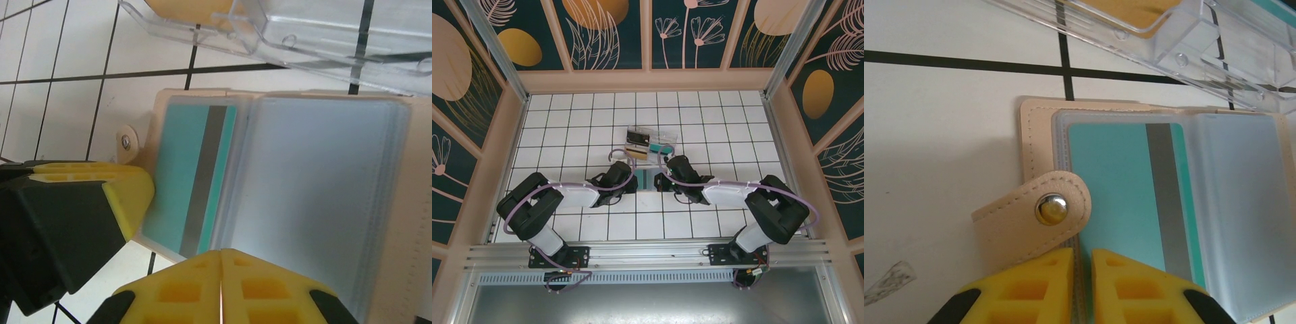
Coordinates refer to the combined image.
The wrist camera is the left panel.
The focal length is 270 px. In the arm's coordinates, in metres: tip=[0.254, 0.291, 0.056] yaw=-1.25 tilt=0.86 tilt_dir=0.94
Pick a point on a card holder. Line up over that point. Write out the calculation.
Card holder: pixel (317, 196)
Going straight down, the gripper lands at: (268, 251)
Error right in the picture: about 0.023 m
Error up in the picture: about 0.024 m
Picture right, in the arm's axes = (cos(yaw), sin(yaw)) = (cos(-1.25), sin(-1.25)) = (0.315, -0.949)
Picture up, in the arm's axes = (-sin(yaw), cos(yaw)) = (0.949, 0.315)
Move = error right * picture right + error up * picture up = 0.023 * (0.315, -0.949) + 0.024 * (0.949, 0.315) = (0.030, -0.014) m
Goal = tip + move = (0.254, 0.291) + (0.030, -0.014) = (0.284, 0.277) m
Length of the move = sqrt(0.030^2 + (-0.014)^2) = 0.033 m
Already lined up (within 0.02 m)? 0.033 >= 0.02, so no
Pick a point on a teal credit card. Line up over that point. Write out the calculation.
Teal credit card: pixel (179, 183)
Going straight down, the gripper lands at: (268, 251)
Error right in the picture: about -0.057 m
Error up in the picture: about 0.037 m
Picture right, in the arm's axes = (cos(yaw), sin(yaw)) = (cos(-1.25), sin(-1.25)) = (0.315, -0.949)
Picture up, in the arm's axes = (-sin(yaw), cos(yaw)) = (0.949, 0.315)
Move = error right * picture right + error up * picture up = -0.057 * (0.315, -0.949) + 0.037 * (0.949, 0.315) = (0.017, 0.066) m
Goal = tip + move = (0.254, 0.291) + (0.017, 0.066) = (0.271, 0.357) m
Length of the move = sqrt(0.017^2 + 0.066^2) = 0.068 m
Already lined up (within 0.02 m)? 0.068 >= 0.02, so no
